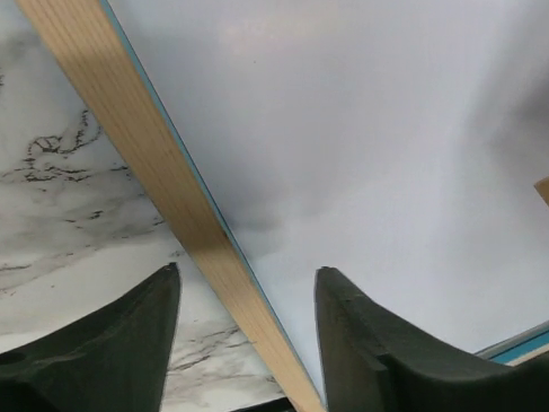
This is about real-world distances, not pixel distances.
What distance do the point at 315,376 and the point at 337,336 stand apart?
17.8 cm

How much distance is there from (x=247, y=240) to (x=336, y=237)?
0.132ft

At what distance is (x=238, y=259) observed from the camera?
15.7 centimetres

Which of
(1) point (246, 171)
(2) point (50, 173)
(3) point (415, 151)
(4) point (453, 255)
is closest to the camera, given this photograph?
(2) point (50, 173)

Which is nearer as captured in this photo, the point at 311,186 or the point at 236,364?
the point at 311,186

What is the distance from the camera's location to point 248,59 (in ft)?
0.417

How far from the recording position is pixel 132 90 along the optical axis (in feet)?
0.358

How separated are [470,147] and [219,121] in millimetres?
107

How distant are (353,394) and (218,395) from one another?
0.632ft

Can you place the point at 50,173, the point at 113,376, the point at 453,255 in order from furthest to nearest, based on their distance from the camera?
the point at 453,255 → the point at 50,173 → the point at 113,376

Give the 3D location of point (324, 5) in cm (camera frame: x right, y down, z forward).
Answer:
(1.4, -5.6, 12.5)

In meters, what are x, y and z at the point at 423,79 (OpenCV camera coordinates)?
(0.051, -0.043, 0.152)

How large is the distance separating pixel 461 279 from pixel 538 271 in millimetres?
65

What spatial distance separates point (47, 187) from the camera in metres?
0.133

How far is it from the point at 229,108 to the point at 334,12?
4.1 centimetres

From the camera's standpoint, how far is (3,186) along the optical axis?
12.8 cm

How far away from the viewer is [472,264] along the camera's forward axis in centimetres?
24.1

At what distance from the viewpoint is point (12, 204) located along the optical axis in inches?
5.22

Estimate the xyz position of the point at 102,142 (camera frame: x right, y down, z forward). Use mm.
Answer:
(-51, -19, 130)

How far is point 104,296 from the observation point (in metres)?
0.170

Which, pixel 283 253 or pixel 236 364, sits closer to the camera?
pixel 283 253

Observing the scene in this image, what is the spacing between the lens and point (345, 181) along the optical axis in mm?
170

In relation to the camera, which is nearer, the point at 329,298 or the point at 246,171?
the point at 329,298
